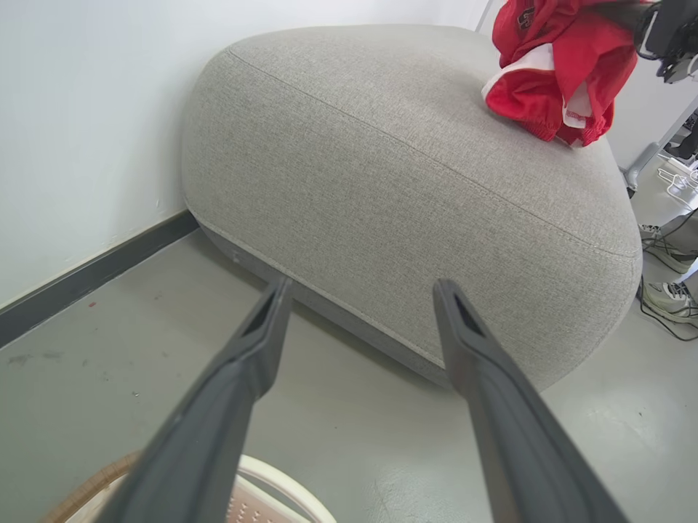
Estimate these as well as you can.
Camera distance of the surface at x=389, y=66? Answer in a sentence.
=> The camera sees the surface at x=389, y=66 at a depth of 42.3 cm.
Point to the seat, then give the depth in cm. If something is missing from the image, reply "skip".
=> x=404, y=181, 35.1 cm
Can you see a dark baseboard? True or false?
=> true
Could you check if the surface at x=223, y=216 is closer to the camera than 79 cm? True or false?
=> true
